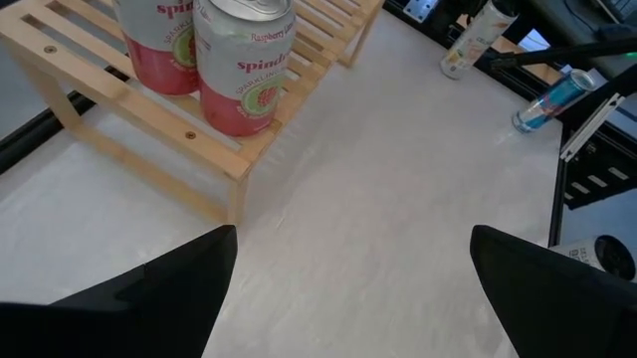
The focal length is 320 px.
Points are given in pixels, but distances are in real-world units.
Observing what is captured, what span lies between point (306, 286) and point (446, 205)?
27.1 centimetres

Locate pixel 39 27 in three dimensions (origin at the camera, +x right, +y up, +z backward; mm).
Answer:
(-254, 140, -287)

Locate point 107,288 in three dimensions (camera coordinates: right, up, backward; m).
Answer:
(-0.043, -0.022, -0.064)

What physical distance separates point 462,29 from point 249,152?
63.8 centimetres

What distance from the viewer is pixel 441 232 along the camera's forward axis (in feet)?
1.655

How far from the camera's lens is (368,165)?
519mm

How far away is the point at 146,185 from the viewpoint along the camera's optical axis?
0.412m

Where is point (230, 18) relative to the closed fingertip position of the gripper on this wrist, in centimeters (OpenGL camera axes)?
(-6.3, 11.4, -7.6)

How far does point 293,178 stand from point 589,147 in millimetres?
712

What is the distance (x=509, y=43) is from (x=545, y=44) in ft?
0.546

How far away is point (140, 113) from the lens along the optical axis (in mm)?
270

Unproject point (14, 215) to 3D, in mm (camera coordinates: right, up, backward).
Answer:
(-345, -37, -358)

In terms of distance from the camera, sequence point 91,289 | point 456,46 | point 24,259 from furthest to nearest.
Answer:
point 456,46 > point 24,259 > point 91,289

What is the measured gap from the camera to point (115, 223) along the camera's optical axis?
0.383m

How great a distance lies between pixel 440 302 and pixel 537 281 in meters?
0.424

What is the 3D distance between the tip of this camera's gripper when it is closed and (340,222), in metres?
0.357

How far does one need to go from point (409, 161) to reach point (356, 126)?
107 mm

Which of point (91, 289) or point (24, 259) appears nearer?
point (91, 289)

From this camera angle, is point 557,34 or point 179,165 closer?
point 179,165

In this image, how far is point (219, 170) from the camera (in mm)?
276

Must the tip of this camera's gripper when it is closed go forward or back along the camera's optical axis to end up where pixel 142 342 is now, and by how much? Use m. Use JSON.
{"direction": "back", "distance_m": 0.047}

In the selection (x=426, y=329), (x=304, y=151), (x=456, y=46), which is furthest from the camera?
(x=456, y=46)

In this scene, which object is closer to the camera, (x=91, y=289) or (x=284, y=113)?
(x=91, y=289)

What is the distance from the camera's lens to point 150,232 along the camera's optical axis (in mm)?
390

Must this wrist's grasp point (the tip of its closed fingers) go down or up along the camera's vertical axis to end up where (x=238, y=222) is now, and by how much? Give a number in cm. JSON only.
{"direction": "down", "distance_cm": 3.1}

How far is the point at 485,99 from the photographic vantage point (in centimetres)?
67.3

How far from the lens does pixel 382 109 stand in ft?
1.904
